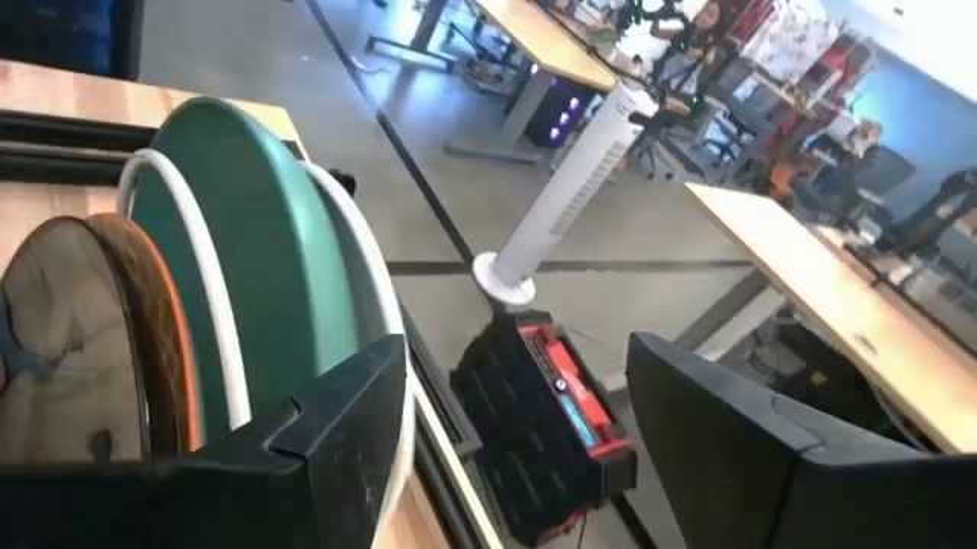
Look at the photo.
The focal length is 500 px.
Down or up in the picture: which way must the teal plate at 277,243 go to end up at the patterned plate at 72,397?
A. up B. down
B
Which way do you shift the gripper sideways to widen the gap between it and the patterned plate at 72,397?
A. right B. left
A
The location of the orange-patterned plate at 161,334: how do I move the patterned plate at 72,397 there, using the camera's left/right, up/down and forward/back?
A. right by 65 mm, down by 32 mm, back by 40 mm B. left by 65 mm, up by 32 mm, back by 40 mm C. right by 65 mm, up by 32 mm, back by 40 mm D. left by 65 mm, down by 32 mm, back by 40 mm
C
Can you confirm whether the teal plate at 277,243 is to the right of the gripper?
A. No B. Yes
A
